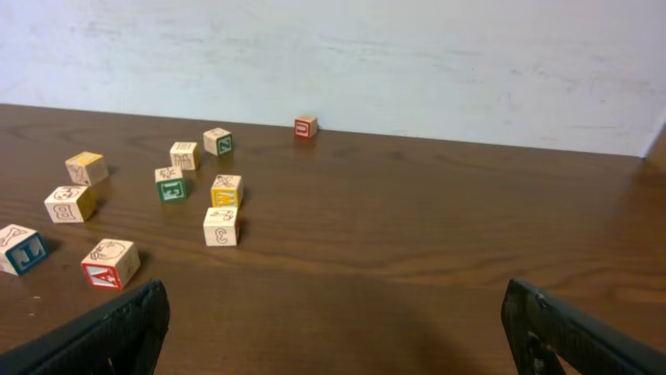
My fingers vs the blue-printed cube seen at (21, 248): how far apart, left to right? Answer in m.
It comes to 0.271 m to the left.

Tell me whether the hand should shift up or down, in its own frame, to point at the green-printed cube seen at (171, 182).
Move down.

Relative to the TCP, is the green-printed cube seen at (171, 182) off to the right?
No

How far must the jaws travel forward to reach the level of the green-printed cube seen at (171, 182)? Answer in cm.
Around 28.5 cm to go.

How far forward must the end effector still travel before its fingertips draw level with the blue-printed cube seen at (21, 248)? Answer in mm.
The blue-printed cube seen at (21, 248): 170 mm.

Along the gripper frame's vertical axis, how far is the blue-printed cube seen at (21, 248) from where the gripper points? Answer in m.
Shift 0.100 m down.

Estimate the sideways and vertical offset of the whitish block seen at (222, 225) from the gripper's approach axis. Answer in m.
In the gripper's own frame, pointing the fingers straight at the whitish block seen at (222, 225) calls for a shift of 0.107 m to the left and 0.101 m down.

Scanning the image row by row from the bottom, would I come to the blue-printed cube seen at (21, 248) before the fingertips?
No.

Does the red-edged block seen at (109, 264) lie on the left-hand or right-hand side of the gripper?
Hmm, left.

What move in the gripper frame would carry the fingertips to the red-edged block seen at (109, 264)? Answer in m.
It's 0.182 m to the left, 0.101 m down and 0.151 m forward.

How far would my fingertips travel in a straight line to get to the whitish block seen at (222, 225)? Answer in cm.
25.8 cm.

